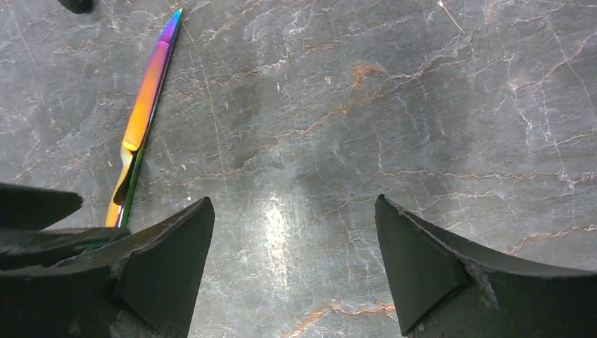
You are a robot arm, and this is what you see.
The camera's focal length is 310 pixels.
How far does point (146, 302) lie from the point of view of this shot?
0.084 m.

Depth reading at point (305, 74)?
0.193 m.

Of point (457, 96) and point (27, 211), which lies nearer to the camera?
Point (457, 96).

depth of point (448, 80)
0.170 m.

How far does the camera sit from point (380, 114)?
0.182 m.

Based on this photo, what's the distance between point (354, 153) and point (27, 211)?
0.220 m.

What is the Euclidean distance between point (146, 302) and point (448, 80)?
0.176 m.

